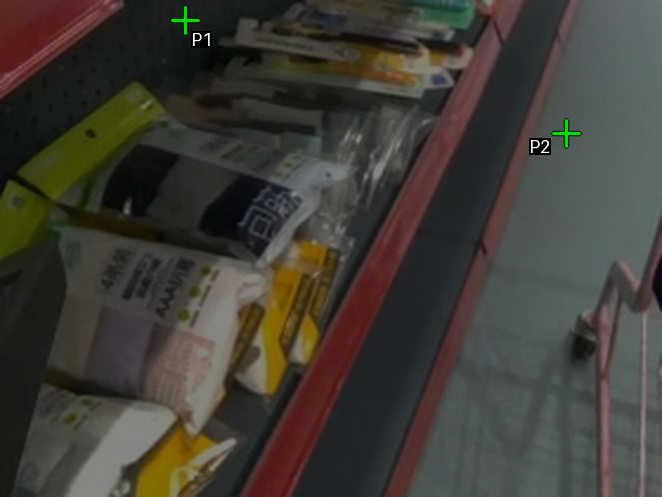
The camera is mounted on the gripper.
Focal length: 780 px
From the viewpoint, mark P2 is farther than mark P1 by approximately 87 cm.
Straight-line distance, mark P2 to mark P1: 111 cm.
